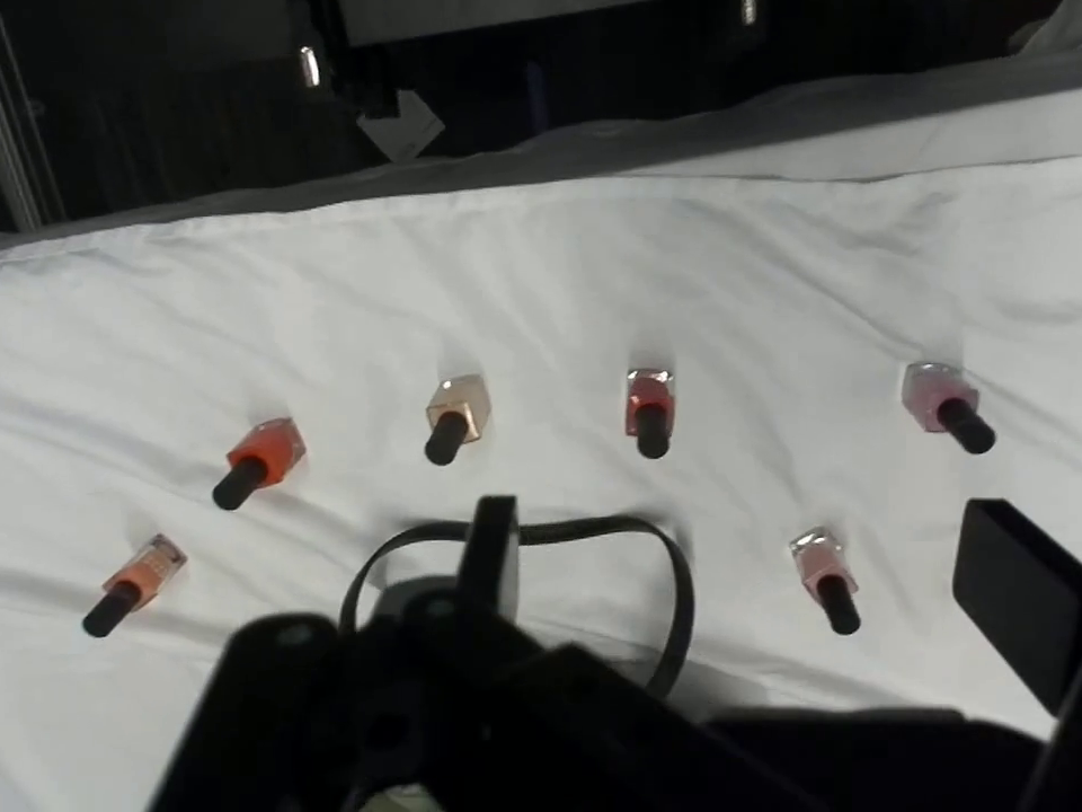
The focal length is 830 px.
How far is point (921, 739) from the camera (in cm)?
9.2
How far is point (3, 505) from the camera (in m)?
0.557
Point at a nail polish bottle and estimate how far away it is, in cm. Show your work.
Pixel: (939, 398)
Endpoints: (924, 428), (973, 386)
Span in the image = sqrt((973 - 924)^2 + (428 - 386)^2) = 65 px
Actual span ≈ 3.6 cm
Depth = focal length * actual span / span in the image = 830 * 3.6 / 65 = 46.0 cm
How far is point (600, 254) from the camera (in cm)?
47.4
